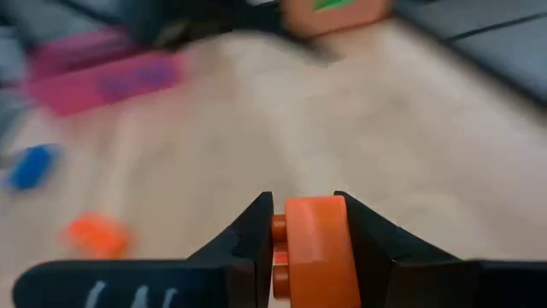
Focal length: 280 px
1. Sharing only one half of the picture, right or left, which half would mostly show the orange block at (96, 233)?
left
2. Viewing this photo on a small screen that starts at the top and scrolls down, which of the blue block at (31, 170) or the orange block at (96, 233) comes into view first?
the blue block
